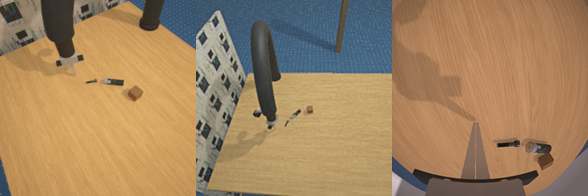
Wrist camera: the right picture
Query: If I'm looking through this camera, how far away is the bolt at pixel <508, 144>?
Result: 5.8 in, roughly.
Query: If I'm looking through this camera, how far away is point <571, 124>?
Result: 7.1 in, roughly.
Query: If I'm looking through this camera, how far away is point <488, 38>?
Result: 3.6 in, roughly.
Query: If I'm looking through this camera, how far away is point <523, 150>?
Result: 6.9 in, roughly.
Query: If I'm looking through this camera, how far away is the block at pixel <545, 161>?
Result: 7.3 in, roughly.
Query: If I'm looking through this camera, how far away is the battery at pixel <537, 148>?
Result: 6.0 in, roughly.
